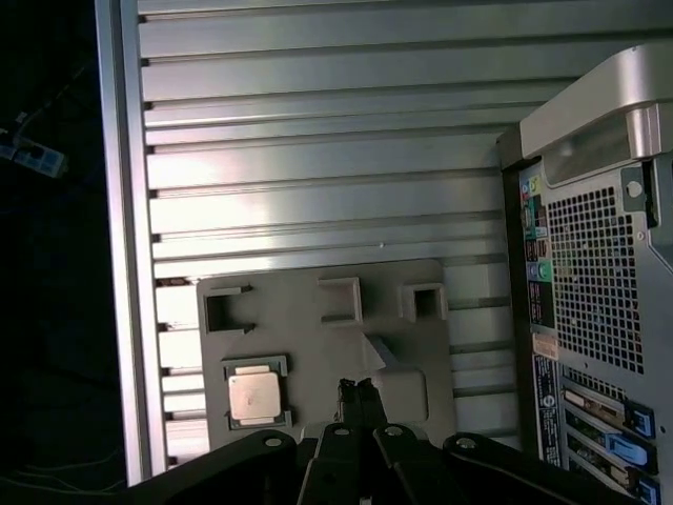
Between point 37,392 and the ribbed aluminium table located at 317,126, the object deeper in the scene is point 37,392.
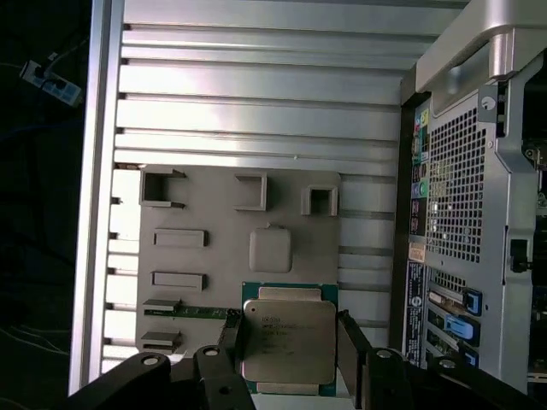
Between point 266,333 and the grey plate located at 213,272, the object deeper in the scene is the grey plate located at 213,272.
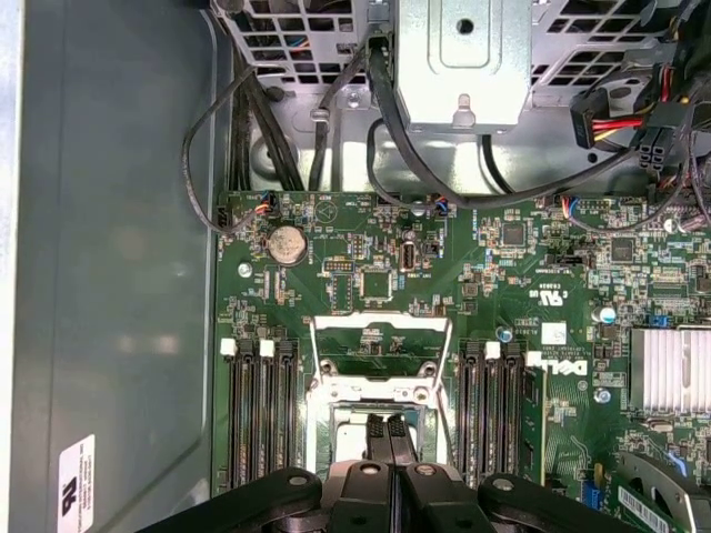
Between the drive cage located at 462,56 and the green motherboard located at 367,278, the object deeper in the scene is the green motherboard.
